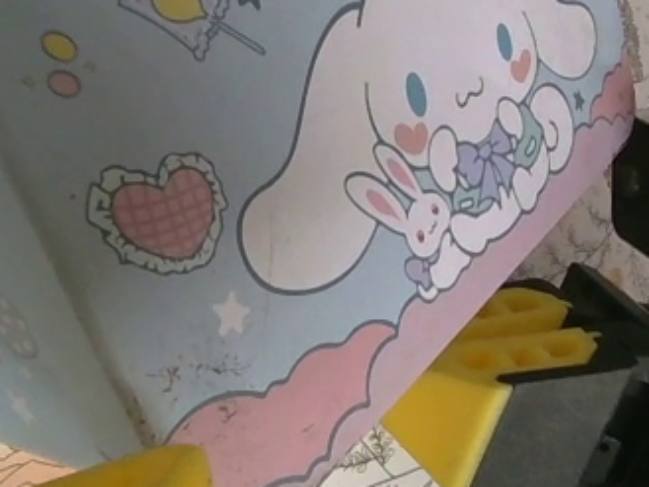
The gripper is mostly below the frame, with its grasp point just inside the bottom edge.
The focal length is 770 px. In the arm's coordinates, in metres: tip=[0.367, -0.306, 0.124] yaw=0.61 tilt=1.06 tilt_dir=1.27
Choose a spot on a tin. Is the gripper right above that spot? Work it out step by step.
Tin: at (196, 115)
Where the gripper would land: (278, 445)
Error right in the image ≈ -0.017 m
Error up in the image ≈ 0.046 m
Image right, in the arm's axes = (cos(yaw), sin(yaw)) = (cos(0.61), sin(0.61)) = (0.820, 0.573)
Image up, in the arm's axes = (-sin(yaw), cos(yaw)) = (-0.573, 0.820)
Move = error right × image right + error up × image up = -0.017 × (0.820, 0.573) + 0.046 × (-0.573, 0.820) = (-0.040, 0.028) m
New position = tip + move = (0.367, -0.306) + (-0.040, 0.028) = (0.327, -0.278) m
Length of the move = √((-0.040)² + 0.028²) = 0.049 m
Lined up (within 0.02 m)? 0.049 ≥ 0.02, so no
